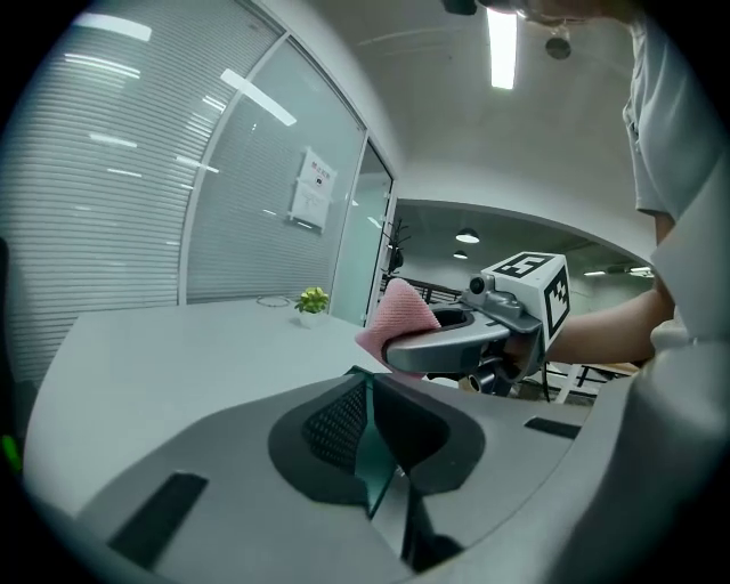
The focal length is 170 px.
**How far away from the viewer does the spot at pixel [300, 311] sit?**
Close to 60.9 cm.

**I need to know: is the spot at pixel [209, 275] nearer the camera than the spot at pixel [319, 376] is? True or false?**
false

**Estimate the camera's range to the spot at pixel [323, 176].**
Looks like 101.7 cm.

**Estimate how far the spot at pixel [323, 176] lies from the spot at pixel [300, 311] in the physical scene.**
It's about 94.7 cm.

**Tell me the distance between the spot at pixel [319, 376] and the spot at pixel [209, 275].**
Close to 68.8 cm.

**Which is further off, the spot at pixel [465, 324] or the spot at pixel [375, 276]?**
the spot at pixel [375, 276]

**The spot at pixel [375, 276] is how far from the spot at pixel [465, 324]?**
My estimate is 216.2 cm.

